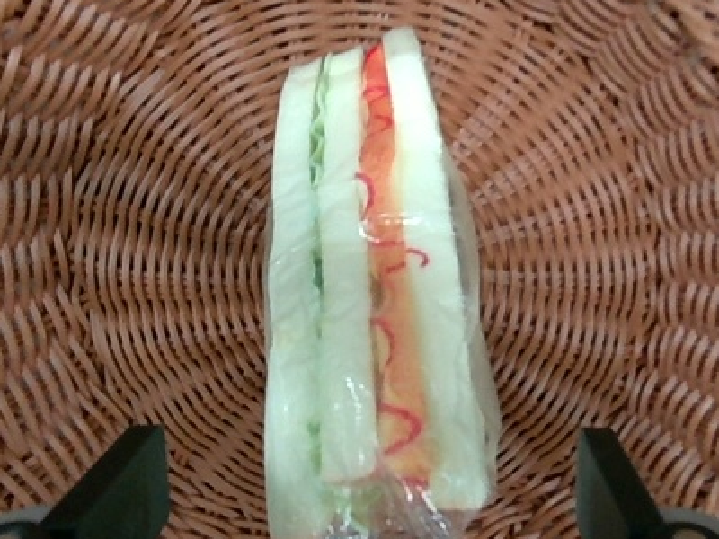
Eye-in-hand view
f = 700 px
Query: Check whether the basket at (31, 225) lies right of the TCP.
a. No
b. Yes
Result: a
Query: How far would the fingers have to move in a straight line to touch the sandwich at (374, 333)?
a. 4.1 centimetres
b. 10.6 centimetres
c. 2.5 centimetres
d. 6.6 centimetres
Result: c
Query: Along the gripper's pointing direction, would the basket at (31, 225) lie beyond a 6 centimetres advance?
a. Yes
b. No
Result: a
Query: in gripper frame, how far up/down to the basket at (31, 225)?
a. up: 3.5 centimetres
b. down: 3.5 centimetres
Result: a
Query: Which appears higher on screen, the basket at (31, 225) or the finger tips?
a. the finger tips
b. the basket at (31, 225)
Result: b
